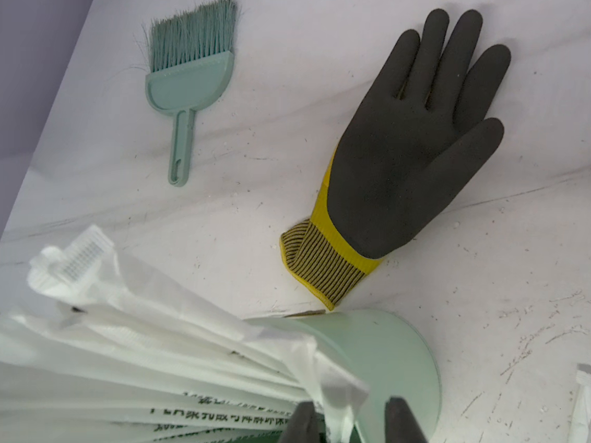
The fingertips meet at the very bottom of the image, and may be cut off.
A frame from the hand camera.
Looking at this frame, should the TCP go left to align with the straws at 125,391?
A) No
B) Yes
B
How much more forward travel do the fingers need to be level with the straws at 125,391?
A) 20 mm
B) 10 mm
A
